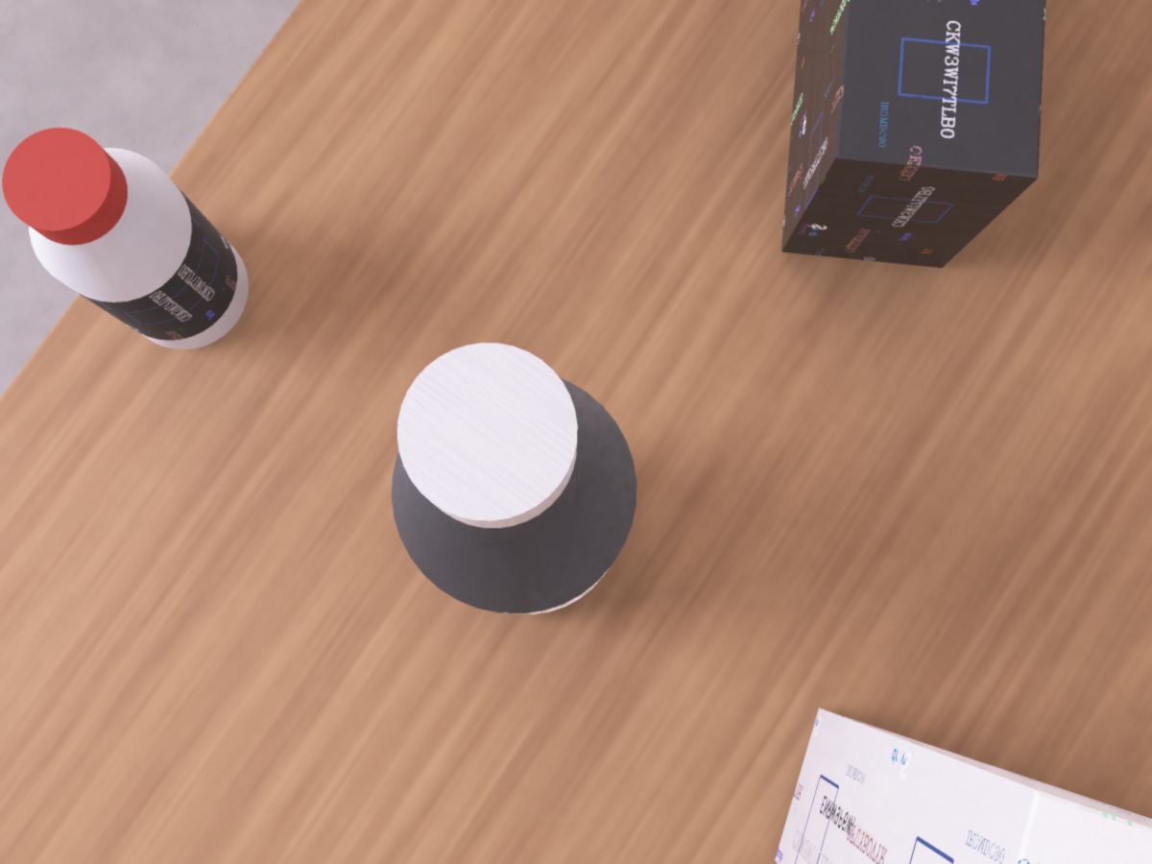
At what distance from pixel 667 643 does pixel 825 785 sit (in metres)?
0.075

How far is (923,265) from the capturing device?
17.29 inches

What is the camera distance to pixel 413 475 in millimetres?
196

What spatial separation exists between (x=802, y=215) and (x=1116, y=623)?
0.184 metres

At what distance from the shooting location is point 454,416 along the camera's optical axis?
0.648 feet

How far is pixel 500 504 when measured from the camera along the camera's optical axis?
195 mm

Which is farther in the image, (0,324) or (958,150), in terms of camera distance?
(0,324)

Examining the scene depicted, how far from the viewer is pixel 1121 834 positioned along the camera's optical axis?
0.720 ft

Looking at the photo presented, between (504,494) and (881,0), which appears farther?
(881,0)

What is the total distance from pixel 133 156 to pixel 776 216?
226 mm

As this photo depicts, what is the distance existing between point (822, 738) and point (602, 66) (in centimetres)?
25.9

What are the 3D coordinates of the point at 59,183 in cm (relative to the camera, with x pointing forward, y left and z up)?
(32.8, 14.3, 6.9)

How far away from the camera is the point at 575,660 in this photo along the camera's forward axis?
41.8 centimetres

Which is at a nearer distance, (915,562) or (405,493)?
(405,493)

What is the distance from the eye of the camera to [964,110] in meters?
0.352

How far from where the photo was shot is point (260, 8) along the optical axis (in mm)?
1245

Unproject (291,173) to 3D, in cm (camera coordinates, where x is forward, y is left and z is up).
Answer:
(44.6, 10.7, 9.7)
